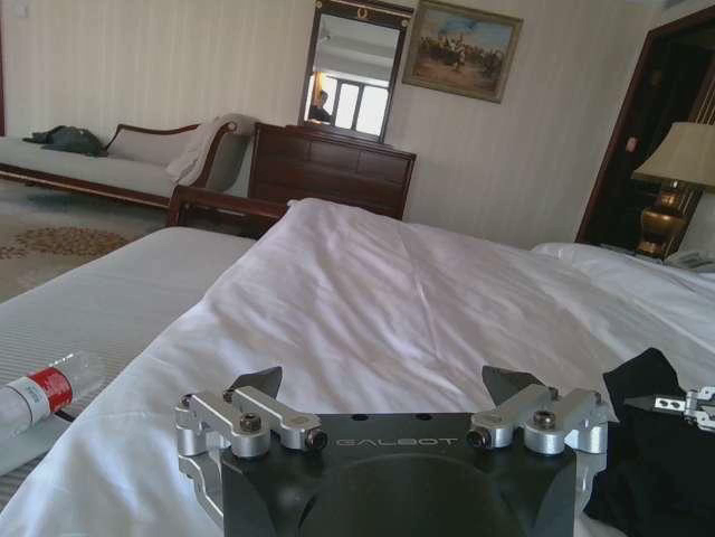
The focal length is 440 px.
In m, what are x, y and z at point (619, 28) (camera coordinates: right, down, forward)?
(1.996, -1.887, 3.355)

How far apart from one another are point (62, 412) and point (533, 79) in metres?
3.79

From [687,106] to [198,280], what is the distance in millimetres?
3564

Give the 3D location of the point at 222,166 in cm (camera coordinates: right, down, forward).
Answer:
(-95.7, -75.7, 307.9)

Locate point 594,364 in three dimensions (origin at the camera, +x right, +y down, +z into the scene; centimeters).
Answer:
(41.4, 15.8, 77.0)

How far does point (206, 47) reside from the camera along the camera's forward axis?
3394 mm

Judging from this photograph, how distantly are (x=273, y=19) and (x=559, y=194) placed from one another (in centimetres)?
268.7

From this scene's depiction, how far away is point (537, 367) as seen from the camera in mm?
701

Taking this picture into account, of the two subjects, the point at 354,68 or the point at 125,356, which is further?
the point at 354,68

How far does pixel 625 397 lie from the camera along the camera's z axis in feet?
1.53

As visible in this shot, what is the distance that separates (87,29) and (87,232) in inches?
69.42

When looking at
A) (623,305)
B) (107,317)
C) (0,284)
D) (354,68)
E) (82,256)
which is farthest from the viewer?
(354,68)

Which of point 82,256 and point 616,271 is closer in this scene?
point 616,271

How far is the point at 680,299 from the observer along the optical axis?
46.15 inches

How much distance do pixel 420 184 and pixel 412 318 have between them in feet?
10.02

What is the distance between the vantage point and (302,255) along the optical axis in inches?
39.39

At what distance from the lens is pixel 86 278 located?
1075 mm

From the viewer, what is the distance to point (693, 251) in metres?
2.26

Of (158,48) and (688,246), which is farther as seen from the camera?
(158,48)

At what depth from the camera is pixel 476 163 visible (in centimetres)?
363.6

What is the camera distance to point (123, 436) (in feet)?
1.16

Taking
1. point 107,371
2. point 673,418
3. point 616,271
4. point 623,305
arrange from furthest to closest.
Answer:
point 616,271
point 623,305
point 107,371
point 673,418

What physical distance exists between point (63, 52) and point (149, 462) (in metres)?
4.18
